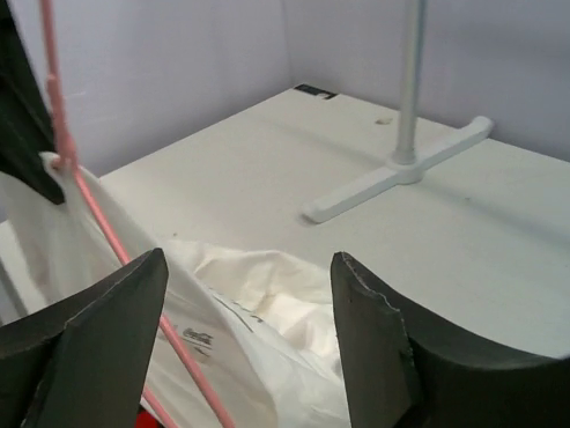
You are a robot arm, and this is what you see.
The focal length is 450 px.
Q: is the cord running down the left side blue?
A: No, it's pinkish red
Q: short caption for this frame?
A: Gripper over white fabric on a tabletop
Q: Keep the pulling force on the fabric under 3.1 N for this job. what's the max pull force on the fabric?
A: 3.1 N
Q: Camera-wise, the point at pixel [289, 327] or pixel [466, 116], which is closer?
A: point at pixel [289, 327]
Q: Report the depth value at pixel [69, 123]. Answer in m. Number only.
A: 0.751
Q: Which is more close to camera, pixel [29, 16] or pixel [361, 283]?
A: pixel [361, 283]
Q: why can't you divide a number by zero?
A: Because no number multiplied by zero gives back a nonzero value, and zero over zero has no single answer.
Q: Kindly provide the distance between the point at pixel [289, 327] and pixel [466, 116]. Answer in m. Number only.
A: 0.553
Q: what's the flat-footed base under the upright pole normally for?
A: Keeping the pole standing upright
